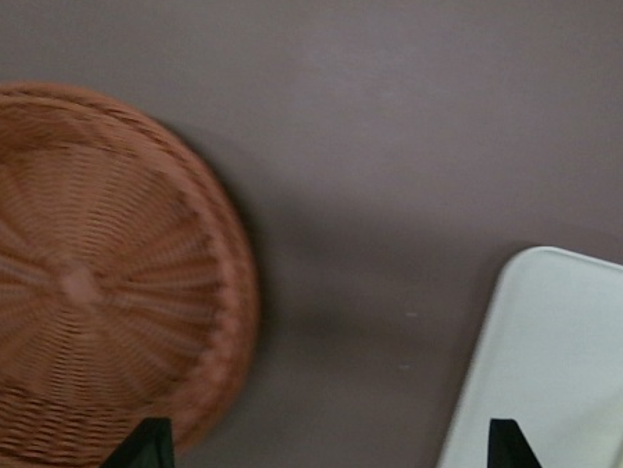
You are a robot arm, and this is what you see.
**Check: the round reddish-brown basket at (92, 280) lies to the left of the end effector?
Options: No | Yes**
Yes

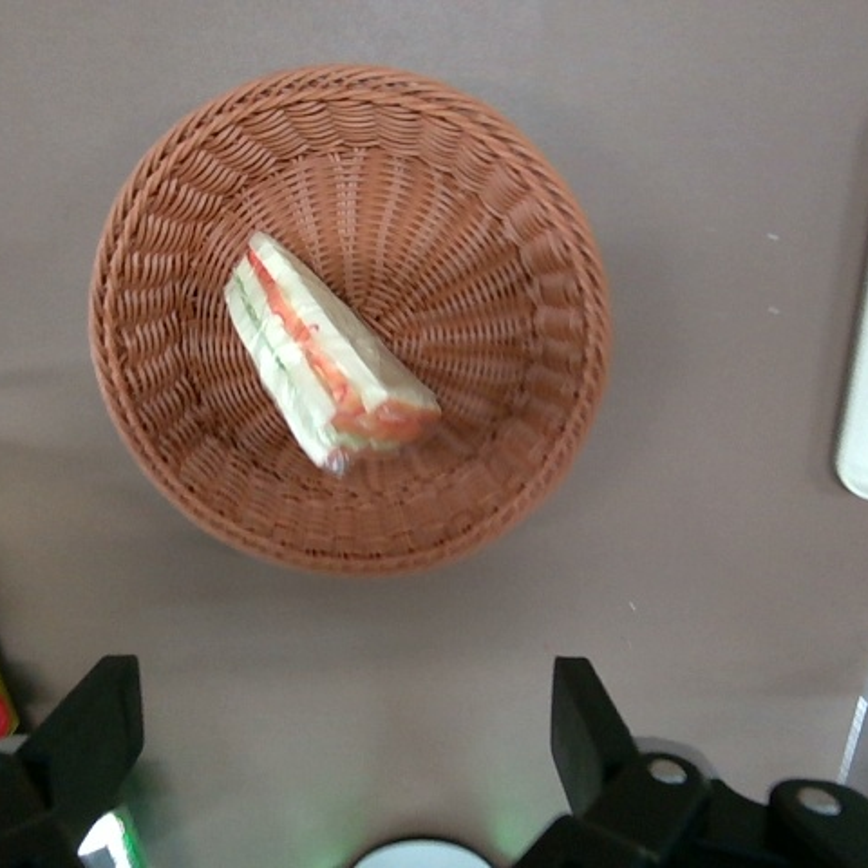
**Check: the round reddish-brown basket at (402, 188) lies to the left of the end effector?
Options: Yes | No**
No

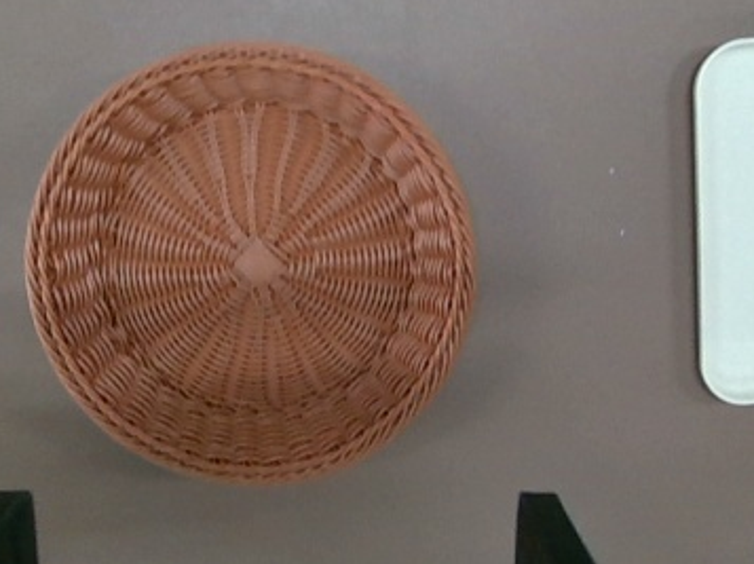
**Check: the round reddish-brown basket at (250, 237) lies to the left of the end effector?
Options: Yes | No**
Yes

